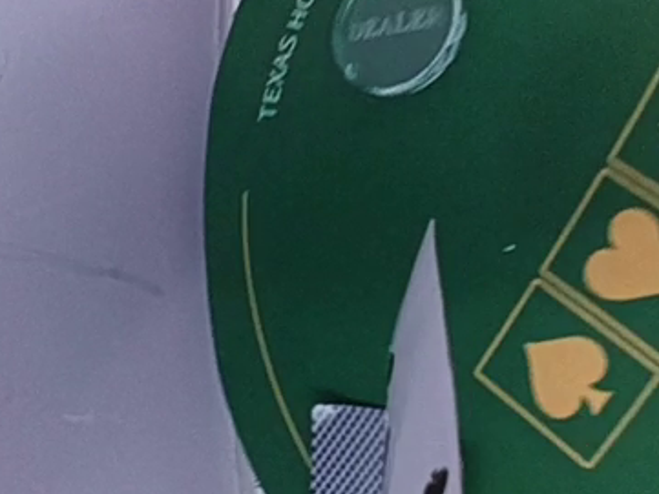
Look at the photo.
**If you measured from the camera, would the point at (x=170, y=72) or the point at (x=83, y=436) be closer?**
The point at (x=83, y=436).

**If you measured from the camera, would the point at (x=62, y=389) or the point at (x=499, y=128) be closer?**
The point at (x=499, y=128).

**If you measured from the camera, would the point at (x=292, y=451) or the point at (x=163, y=370) be closer?**
The point at (x=292, y=451).

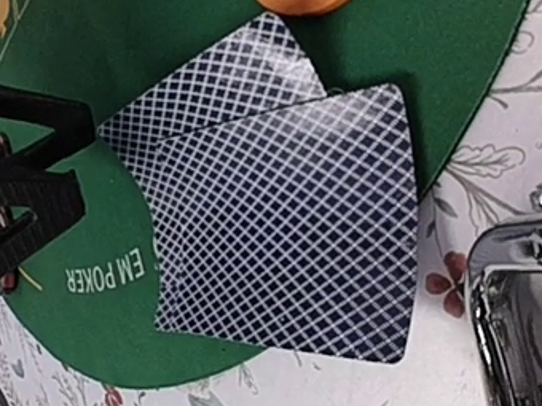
**If you measured from the camera, would the point at (x=13, y=247) or the point at (x=364, y=215) be closer?**
The point at (x=364, y=215).

